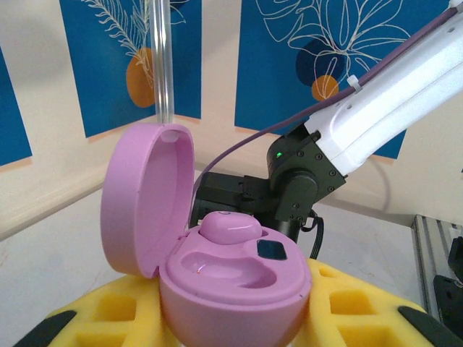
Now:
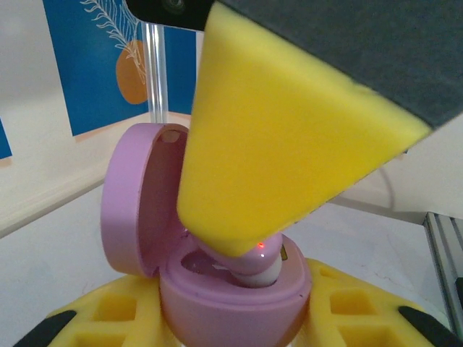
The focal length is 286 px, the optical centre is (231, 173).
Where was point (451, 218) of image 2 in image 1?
[437, 221]
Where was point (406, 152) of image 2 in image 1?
[396, 157]
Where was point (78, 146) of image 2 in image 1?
[90, 147]
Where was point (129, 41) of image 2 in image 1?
[138, 49]
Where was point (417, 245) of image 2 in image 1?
[402, 245]
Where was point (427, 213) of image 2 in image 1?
[416, 216]
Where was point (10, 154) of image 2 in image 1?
[30, 154]
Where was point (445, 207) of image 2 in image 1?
[433, 210]
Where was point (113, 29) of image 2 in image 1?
[124, 38]
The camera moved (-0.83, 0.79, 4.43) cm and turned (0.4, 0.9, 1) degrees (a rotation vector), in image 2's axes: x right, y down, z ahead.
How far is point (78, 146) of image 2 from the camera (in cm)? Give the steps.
Same point in image 1: (90, 147)
Lens distortion: small
Corrected for the turn = (90, 147) rotated by (-0.4, -0.9, -1) degrees = (84, 151)
Shift in x = 84 - 78 = 6 px, too small to triangulate
Depth ≈ 63.0 cm
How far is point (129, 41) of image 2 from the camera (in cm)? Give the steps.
Same point in image 1: (138, 49)
Lens distortion: small
Corrected for the turn = (138, 49) rotated by (-0.4, -0.9, -1) degrees = (131, 52)
Shift in y = 52 - 41 = 11 px
Pixels from centre = 52 - 173 = -121 px
Depth = (focal length · move down - pixels from centre · move ahead) / shift = (286 · 0.79 - (-121) · 4.43) / 11 = (225.94 - (-536.03)) / 11 = 761.97 / 11 = 69.3 cm
